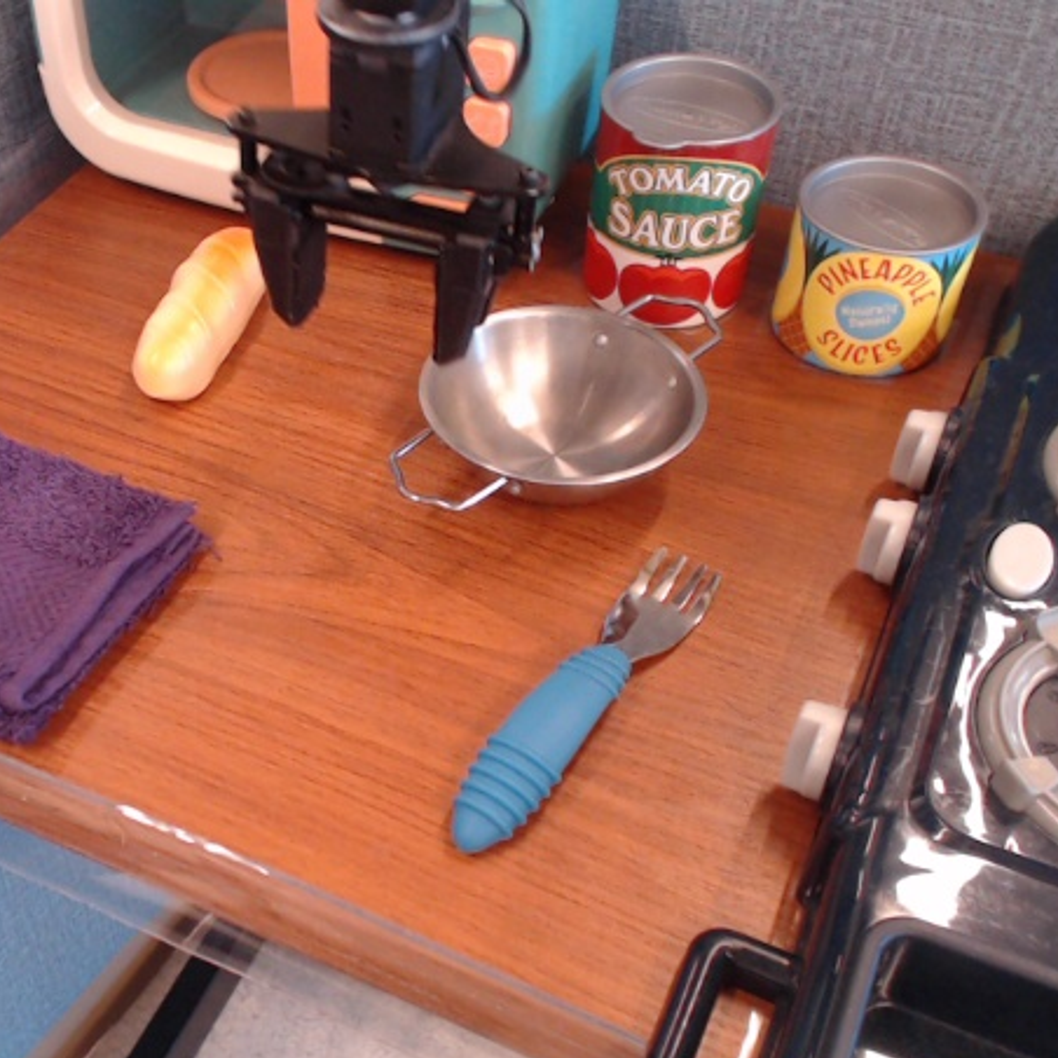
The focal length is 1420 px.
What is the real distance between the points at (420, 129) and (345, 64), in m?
0.028
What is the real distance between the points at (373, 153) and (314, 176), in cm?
3.9
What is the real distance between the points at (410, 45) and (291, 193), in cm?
7.4
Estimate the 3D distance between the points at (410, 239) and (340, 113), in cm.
4.7
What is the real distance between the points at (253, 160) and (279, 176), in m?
0.011
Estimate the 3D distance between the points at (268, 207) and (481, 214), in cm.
6.7
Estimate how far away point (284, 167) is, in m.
0.446
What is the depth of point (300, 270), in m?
0.466
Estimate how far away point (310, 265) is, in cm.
47.4
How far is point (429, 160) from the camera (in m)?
0.429
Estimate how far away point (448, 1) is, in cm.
40.3
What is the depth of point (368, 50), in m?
0.389
